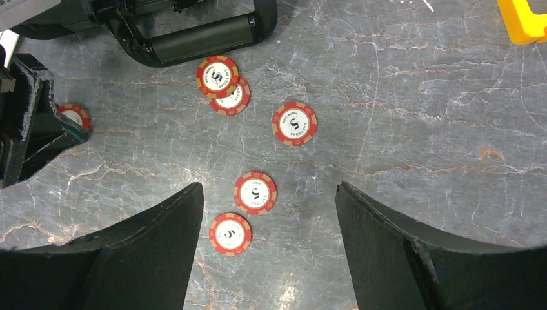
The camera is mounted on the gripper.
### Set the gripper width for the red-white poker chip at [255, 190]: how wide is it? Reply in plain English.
The estimated width of the red-white poker chip at [255, 190] is 1.6 inches.

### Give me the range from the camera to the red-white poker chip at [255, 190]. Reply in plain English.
The distance from the camera to the red-white poker chip at [255, 190] is 10.1 inches.

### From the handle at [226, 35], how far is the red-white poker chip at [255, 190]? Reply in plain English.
The handle at [226, 35] and the red-white poker chip at [255, 190] are 5.4 inches apart.

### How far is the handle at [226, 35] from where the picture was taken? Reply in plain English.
Measured from the camera, the handle at [226, 35] is 9.4 inches away.

